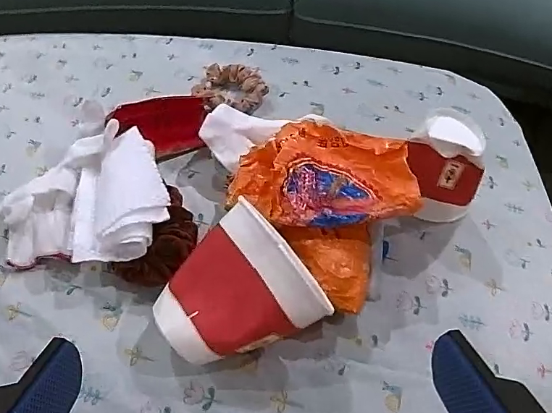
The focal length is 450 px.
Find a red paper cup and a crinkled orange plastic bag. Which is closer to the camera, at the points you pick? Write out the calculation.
Red paper cup: at (241, 292), depth ≈ 24.4 cm
Crinkled orange plastic bag: at (317, 174), depth ≈ 29.5 cm
Depths: 24.4 < 29.5
Closer: red paper cup
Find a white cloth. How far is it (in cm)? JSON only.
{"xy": [96, 207], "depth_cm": 29.7}
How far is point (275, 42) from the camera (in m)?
0.864
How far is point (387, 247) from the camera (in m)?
0.331
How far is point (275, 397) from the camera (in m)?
0.260
